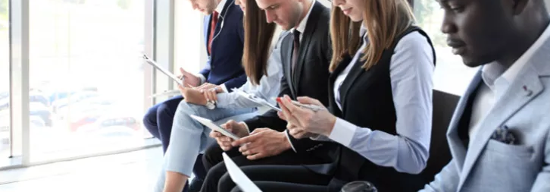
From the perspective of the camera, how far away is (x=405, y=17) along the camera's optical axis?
1.83 meters

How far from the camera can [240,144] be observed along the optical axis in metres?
2.27

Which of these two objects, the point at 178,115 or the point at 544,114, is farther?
the point at 178,115

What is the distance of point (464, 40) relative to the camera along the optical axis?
1.14 m

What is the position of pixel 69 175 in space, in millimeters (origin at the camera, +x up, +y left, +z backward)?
(-479, 1239, -3713)

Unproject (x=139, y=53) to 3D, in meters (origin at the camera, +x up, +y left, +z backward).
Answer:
(0.31, 0.99, -4.49)

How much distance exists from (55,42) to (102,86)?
48 cm

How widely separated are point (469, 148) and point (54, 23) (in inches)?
133

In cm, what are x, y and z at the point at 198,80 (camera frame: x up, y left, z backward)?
(8, 40, -324)

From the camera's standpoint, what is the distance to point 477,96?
1262 millimetres

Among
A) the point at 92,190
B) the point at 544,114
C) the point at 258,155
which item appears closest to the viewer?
the point at 544,114

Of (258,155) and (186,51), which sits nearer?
(258,155)

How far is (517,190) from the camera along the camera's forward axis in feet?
3.51

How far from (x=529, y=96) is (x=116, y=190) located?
2.75 meters

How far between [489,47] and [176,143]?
1.85 meters

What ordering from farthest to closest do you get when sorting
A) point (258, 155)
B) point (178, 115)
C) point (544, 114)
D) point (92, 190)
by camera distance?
point (92, 190)
point (178, 115)
point (258, 155)
point (544, 114)

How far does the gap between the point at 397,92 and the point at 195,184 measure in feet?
4.82

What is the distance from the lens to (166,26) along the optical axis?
442 cm

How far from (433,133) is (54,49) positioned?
289 cm

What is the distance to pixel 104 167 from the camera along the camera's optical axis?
12.9 feet

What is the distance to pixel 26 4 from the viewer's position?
3.75 m

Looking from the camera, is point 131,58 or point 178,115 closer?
point 178,115

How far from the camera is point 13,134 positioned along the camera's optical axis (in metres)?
3.90
